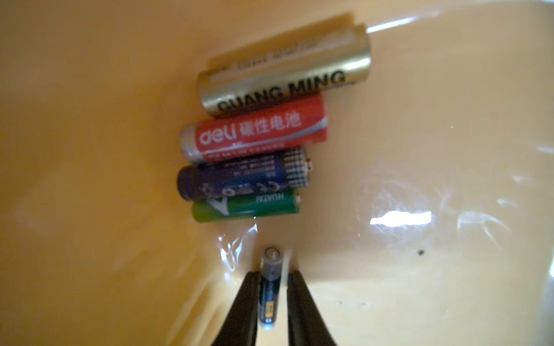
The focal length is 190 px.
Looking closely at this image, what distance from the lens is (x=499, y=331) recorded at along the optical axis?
83 mm

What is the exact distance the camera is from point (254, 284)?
8.5 centimetres

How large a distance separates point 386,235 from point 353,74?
0.057 m

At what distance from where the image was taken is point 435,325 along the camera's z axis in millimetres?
86

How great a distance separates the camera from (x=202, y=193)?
6.8cm

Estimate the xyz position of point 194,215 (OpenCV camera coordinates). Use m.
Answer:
(-0.030, 0.016, 0.073)

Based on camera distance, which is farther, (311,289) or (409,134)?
(311,289)

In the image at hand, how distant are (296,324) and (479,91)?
90 mm

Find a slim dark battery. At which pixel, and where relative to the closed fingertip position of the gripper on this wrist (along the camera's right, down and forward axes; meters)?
[269,287], offset (-0.002, -0.001, -0.009)

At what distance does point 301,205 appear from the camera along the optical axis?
0.250 feet

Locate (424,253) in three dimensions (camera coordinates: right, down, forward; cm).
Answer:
(5.8, 3.0, 7.5)

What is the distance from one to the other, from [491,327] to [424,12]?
12.0 centimetres

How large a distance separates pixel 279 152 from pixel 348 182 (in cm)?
2.9

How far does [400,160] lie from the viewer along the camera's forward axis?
0.211 ft

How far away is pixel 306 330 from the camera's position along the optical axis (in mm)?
62

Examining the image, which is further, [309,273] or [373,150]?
[309,273]

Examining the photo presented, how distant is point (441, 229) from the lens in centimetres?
7.1

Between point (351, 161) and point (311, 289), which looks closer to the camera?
point (351, 161)
